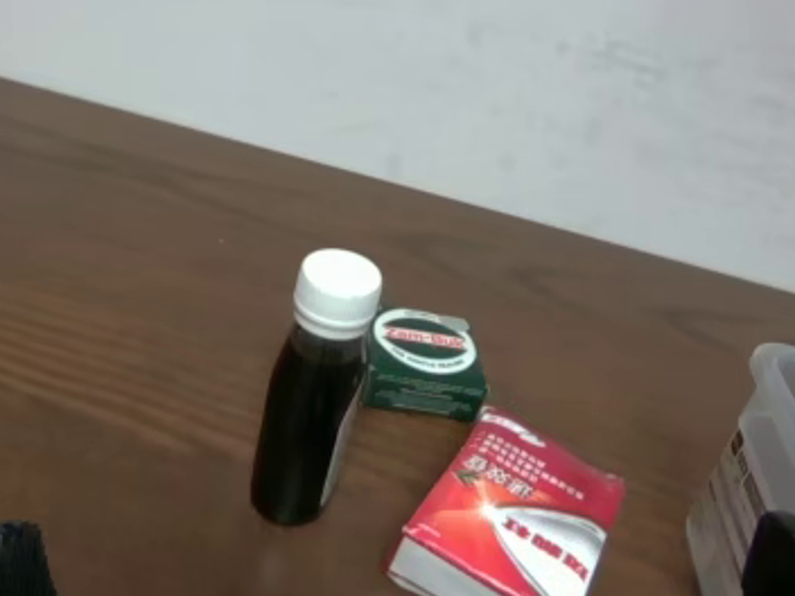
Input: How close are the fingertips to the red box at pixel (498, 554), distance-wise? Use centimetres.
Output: about 18.9 centimeters
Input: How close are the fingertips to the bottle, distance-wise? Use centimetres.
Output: about 16.9 centimeters
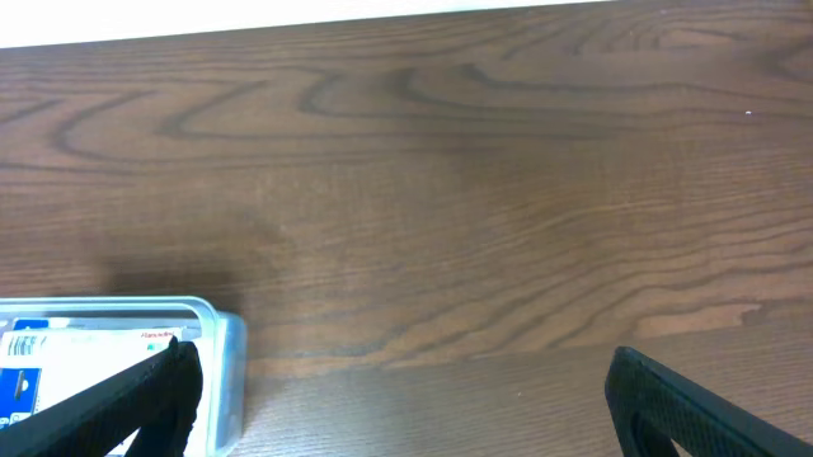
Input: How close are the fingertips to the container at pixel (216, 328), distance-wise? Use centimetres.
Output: about 26.4 centimeters
